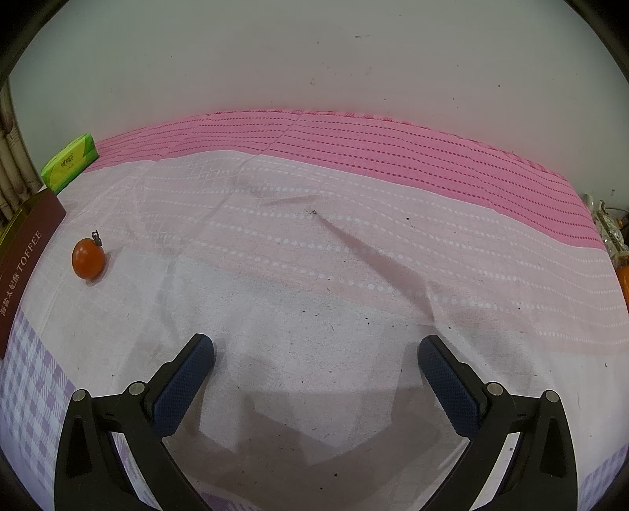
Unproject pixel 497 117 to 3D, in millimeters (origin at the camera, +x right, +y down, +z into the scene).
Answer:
(253, -207, 216)

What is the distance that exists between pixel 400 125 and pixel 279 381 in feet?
1.020

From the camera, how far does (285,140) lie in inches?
9.29

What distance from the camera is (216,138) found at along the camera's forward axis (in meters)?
0.251

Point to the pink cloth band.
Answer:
[354,137]

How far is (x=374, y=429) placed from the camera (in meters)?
0.087

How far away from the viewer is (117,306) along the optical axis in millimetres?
121

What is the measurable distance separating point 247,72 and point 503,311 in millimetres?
406

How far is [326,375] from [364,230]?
3.44 inches

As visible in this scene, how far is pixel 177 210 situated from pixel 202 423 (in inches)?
6.18

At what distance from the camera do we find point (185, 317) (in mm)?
117

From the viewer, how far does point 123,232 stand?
16.2cm

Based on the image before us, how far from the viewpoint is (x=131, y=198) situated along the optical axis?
19.0cm

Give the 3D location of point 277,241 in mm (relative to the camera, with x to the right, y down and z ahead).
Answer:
(-23, -15, 146)

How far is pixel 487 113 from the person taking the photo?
219 mm

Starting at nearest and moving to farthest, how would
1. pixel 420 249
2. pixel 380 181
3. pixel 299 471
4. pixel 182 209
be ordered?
pixel 299 471 < pixel 420 249 < pixel 182 209 < pixel 380 181

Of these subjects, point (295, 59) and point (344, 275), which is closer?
point (344, 275)

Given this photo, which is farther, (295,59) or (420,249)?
(295,59)
